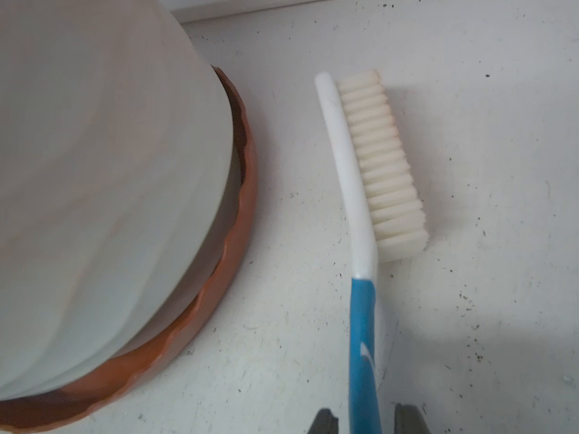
- What's the approach-axis offset to the blue-handled brush from the fingertips?
[A] 0.05 m [B] 0.10 m [C] 0.18 m [D] 0.35 m
- [A] 0.05 m
- What's the approach-axis offset to the brown saucer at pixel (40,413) from the fingertips? (in m) A rough figure will do.
- 0.03 m.
- Give the lateral move that would center the gripper on the brown saucer.
[A] left by 0.14 m [B] right by 0.14 m
- [A] left by 0.14 m
- If I want the fingers aimed exactly at the blue-handled brush, how do I shift them without going forward?
[A] right by 0.01 m, up by 0.04 m [B] right by 0.01 m, down by 0.04 m
- [A] right by 0.01 m, up by 0.04 m
